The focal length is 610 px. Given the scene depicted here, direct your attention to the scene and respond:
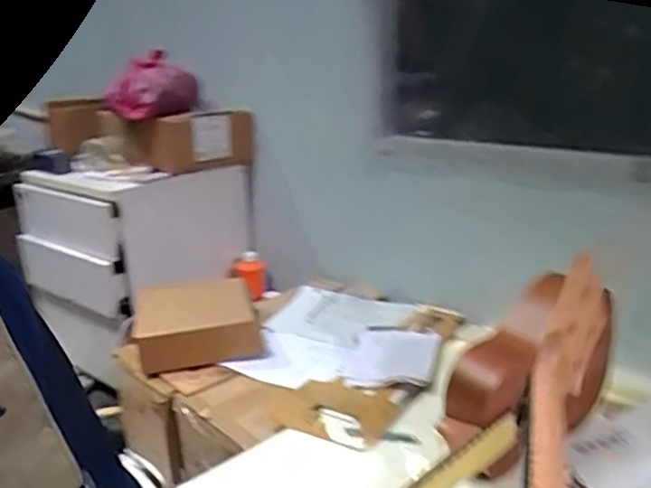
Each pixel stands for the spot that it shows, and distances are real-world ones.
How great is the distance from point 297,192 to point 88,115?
565mm

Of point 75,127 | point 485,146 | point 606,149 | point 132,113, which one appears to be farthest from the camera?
point 75,127

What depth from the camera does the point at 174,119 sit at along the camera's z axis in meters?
1.406

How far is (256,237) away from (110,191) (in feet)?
1.301

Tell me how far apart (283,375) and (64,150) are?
2.931 feet

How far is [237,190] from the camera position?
1684 mm

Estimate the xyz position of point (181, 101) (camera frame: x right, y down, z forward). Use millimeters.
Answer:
(-338, -334, 1429)

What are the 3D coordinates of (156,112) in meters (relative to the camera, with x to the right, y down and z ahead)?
(-0.394, -0.308, 1.425)

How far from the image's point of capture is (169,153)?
1411 millimetres

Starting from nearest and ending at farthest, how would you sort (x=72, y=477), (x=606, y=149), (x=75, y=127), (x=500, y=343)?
(x=72, y=477)
(x=500, y=343)
(x=606, y=149)
(x=75, y=127)

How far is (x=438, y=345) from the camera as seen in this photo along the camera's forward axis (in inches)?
41.14

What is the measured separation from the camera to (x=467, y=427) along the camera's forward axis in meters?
0.669

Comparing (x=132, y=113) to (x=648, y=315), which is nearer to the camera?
(x=648, y=315)

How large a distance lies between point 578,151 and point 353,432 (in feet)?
2.056

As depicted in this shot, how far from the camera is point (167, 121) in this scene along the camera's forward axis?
4.548 feet

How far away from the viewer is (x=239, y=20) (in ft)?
5.287

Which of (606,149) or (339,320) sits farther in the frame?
(339,320)

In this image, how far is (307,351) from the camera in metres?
1.123

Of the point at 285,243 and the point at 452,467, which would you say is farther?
the point at 285,243

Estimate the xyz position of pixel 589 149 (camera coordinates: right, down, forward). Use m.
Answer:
(0.447, -0.160, 1.033)

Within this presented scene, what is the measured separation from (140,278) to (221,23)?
752mm

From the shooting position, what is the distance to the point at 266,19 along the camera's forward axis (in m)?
1.541

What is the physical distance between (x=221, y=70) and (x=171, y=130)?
39.8 centimetres
